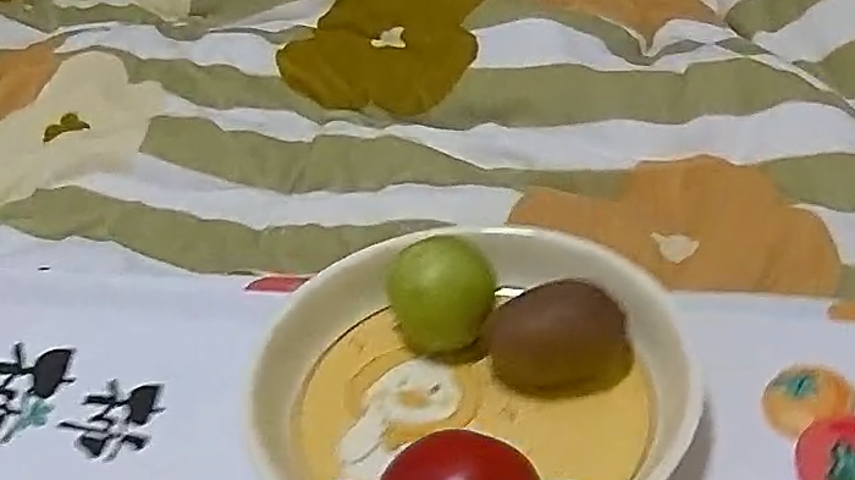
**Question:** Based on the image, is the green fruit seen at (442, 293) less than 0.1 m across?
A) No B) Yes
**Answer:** B

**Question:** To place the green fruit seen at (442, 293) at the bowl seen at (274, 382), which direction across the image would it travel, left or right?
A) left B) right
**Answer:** A

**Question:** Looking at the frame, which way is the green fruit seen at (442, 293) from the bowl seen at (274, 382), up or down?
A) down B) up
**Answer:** B

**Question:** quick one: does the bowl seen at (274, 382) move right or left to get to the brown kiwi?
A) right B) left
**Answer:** A

